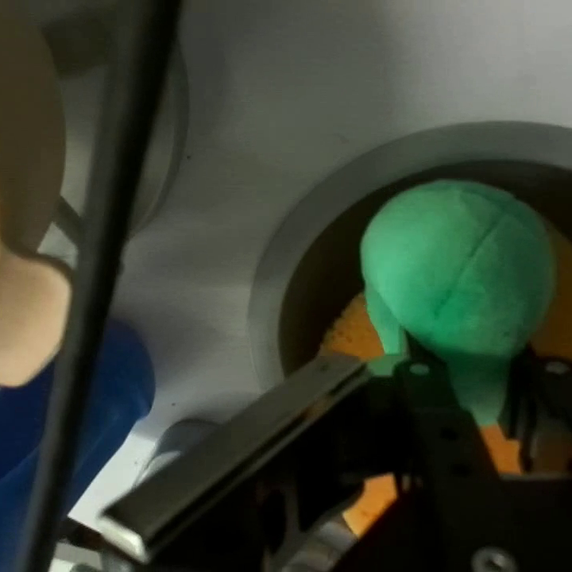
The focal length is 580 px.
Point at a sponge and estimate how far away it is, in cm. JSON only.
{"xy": [458, 267], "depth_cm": 13.7}
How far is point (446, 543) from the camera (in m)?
0.074
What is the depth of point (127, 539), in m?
0.081
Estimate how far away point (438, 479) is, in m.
0.087
